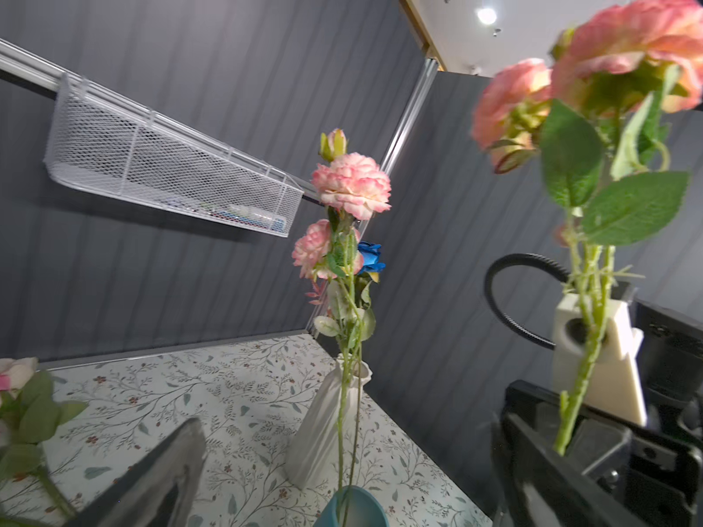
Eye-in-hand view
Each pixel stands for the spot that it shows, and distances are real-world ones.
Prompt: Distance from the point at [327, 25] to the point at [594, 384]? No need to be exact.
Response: 75 cm

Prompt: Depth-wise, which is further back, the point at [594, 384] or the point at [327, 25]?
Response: the point at [327, 25]

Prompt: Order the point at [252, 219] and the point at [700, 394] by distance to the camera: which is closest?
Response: the point at [700, 394]

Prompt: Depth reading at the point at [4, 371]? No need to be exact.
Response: 44 cm

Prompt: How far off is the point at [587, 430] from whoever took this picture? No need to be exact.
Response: 18 cm

